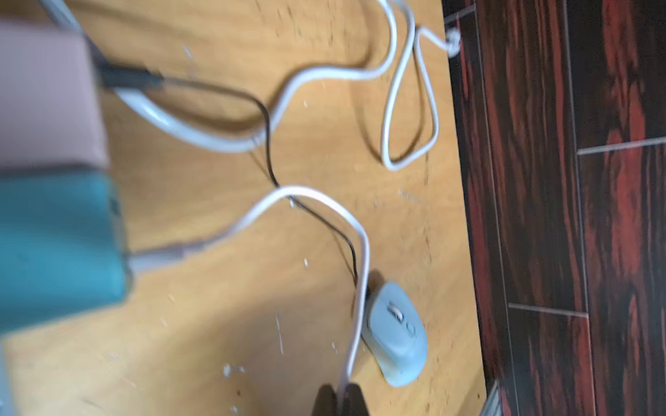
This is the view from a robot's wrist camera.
- What distance is the spot at pixel (212, 248) from the camera at?
Options: 800 mm | 190 mm | 390 mm
- 190 mm
- what is distance between the spot at pixel (452, 102) and the spot at pixel (528, 187)
Options: 305 mm | 167 mm
- 167 mm
- Less than 900 mm between the lens and the spot at pixel (398, 48)?
Options: Yes | No
- Yes
- Compute the depth of the spot at pixel (452, 102) in camera coordinates.
Options: 855 mm | 2614 mm | 1495 mm | 489 mm
- 489 mm
- Looking from the camera, how much further away is the spot at pixel (528, 187) than the spot at pixel (601, 84)?
Options: 158 mm | 73 mm | 342 mm
- 73 mm
